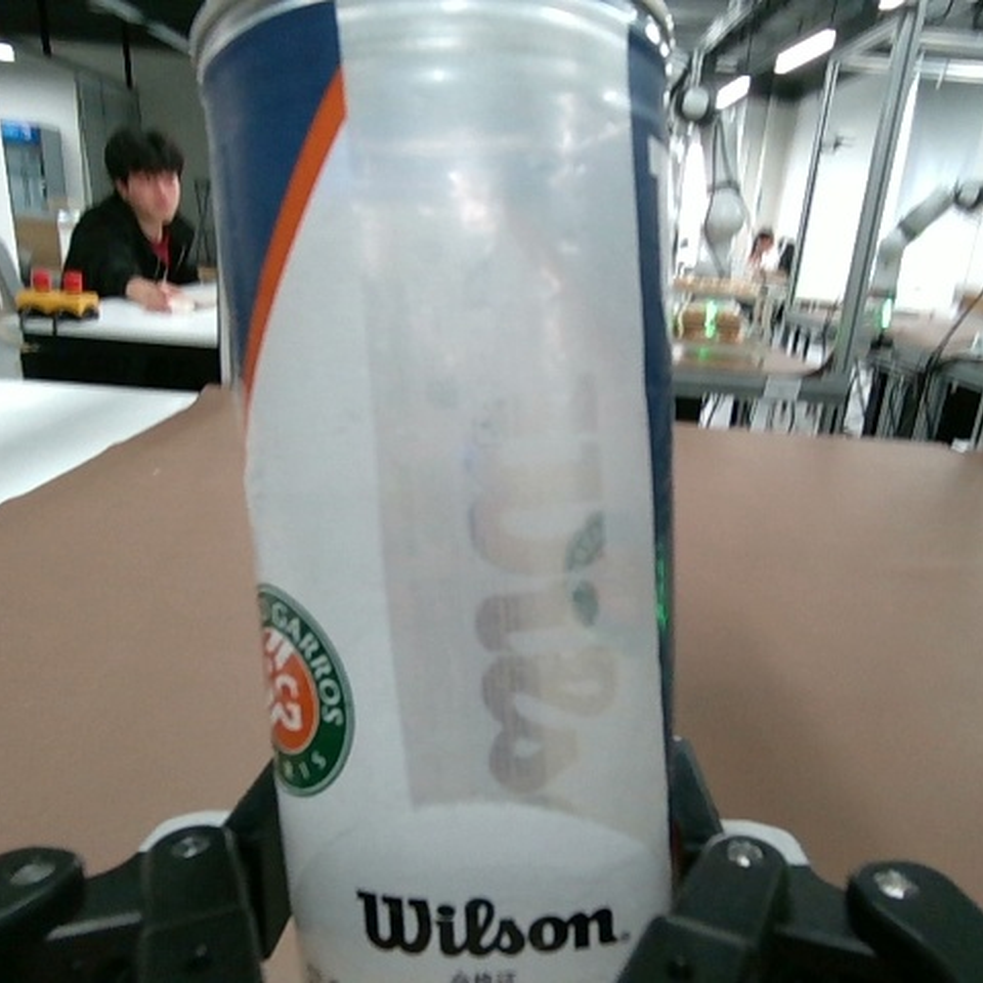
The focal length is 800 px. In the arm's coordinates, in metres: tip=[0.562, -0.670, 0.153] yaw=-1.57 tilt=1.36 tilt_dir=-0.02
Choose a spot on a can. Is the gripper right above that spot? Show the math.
Can: pixel (443, 173)
Where the gripper would land: below the picture
Error right in the picture ≈ -0.010 m
Error up in the picture ≈ -0.034 m (measured in the arm's xy plane; from this camera angle, the point appears above the landing spot)
Picture right, in the arm's axes = (cos(yaw), sin(yaw)) = (cos(-1.57), sin(-1.57)) = (0.001, -1.000)
Picture up, in the arm's axes = (-sin(yaw), cos(yaw)) = (1.000, 0.001)
Move = error right × picture right + error up × picture up = -0.010 × (0.001, -1.000) + (-0.034) × (1.000, 0.001) = (-0.034, 0.010) m
Goal = tip + move = (0.562, -0.670) + (-0.034, 0.010) = (0.528, -0.660) m
Distance to move = √((-0.034)² + 0.010²) = 0.035 m
Lined up (within 0.02 m)? 0.035 ≥ 0.02, so no
